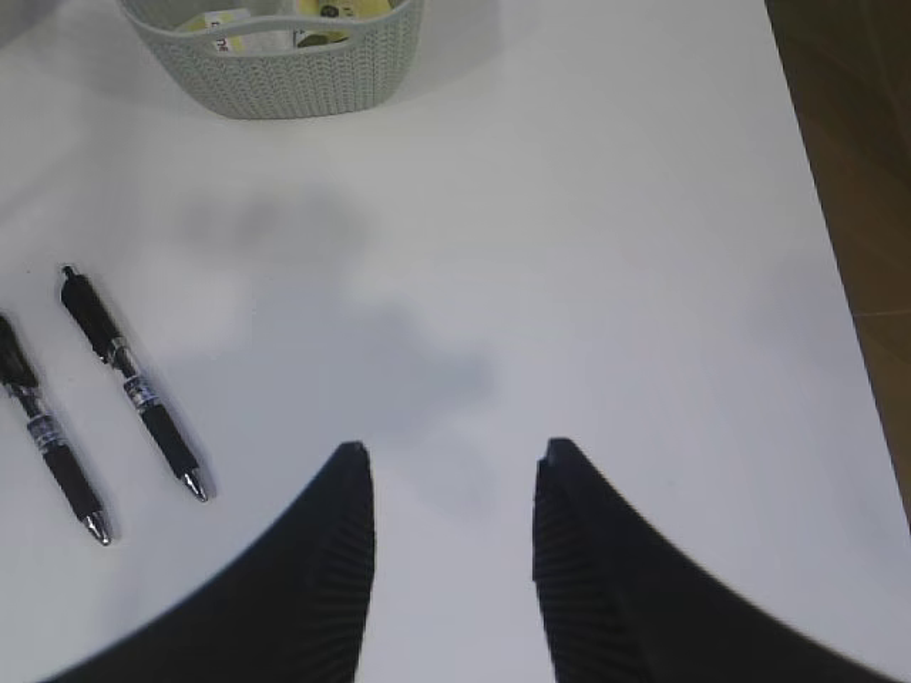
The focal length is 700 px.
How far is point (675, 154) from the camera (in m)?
0.420
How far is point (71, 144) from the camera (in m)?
0.404
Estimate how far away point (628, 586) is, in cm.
7.5
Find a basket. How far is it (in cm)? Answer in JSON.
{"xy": [272, 86], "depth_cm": 36.8}
